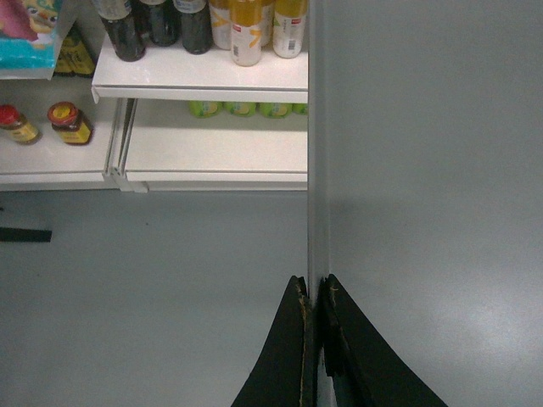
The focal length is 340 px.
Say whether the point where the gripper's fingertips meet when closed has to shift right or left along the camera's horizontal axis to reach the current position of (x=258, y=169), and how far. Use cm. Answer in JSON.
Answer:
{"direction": "left", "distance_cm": 6.5}

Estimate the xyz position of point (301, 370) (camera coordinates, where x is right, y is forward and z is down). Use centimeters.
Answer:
(0.4, 6.9, 3.2)

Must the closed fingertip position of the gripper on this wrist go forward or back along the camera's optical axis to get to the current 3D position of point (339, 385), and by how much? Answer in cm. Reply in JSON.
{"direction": "back", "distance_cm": 1.9}

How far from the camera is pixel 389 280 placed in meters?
0.111

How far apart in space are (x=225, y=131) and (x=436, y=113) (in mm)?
861

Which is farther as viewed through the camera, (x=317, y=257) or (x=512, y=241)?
(x=512, y=241)

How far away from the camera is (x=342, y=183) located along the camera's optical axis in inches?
4.86

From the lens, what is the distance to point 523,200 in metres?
0.120

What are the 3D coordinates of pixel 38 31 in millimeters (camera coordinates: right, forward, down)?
(-439, 622, -327)

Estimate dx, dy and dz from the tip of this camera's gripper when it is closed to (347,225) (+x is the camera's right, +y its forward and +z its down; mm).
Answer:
(14, 18, -17)

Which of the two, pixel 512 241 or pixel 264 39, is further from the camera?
pixel 264 39

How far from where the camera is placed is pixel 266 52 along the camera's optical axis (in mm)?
744

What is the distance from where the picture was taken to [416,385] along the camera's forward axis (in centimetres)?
6.3

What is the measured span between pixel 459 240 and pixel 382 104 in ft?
0.182

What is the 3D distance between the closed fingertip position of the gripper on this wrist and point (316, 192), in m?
0.029

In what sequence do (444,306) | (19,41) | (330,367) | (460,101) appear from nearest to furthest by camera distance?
1. (330,367)
2. (444,306)
3. (460,101)
4. (19,41)

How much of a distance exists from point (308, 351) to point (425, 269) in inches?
2.16

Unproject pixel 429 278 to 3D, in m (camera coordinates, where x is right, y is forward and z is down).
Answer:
(0.048, 0.110, 0.022)

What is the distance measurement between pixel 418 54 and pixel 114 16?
0.671 meters

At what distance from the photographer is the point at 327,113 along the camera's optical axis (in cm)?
13.2

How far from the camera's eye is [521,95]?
135 mm

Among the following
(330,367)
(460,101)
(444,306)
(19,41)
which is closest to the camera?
(330,367)

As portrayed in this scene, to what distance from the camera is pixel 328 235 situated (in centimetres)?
11.4

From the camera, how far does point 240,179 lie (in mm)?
896

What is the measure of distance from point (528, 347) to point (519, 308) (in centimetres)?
1.2

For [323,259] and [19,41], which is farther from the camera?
[19,41]

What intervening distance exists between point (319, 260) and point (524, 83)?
118 mm
